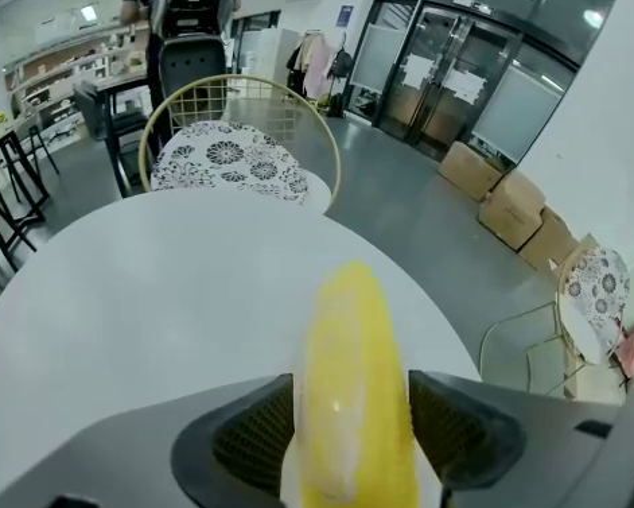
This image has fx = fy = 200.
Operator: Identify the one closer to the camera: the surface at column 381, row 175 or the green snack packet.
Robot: Not in the image
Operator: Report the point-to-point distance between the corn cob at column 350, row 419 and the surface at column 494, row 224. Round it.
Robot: 2.7 meters
